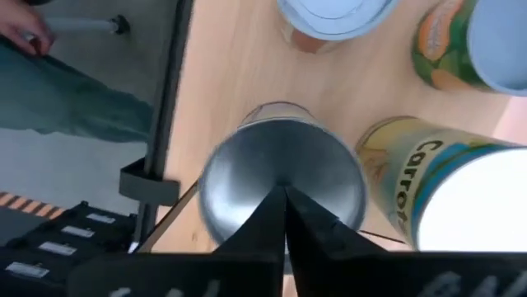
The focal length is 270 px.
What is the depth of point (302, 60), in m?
0.20
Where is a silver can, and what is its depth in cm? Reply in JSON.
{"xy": [280, 178], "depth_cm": 10.9}
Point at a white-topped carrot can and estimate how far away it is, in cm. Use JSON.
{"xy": [449, 205], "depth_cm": 11.0}
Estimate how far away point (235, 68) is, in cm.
20.9
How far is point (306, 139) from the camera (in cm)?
10.8
